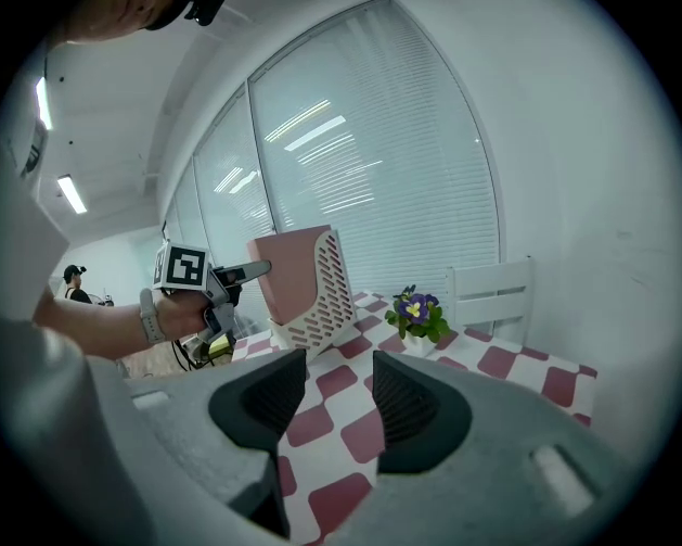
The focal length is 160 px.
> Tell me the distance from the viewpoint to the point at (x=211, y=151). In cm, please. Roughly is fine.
104
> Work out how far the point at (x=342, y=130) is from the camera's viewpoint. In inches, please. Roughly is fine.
23
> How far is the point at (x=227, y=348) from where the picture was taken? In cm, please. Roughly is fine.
124
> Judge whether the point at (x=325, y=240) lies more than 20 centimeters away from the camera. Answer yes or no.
Yes.
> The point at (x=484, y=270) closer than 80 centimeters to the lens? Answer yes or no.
Yes.
